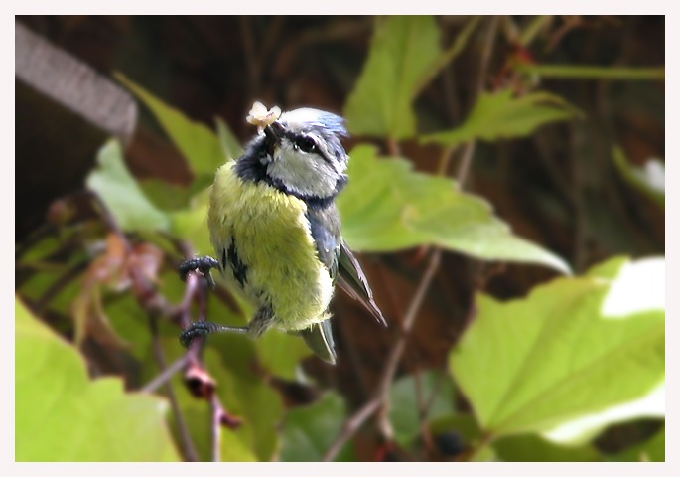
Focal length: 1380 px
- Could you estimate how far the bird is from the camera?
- 461 mm
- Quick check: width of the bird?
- 43 mm
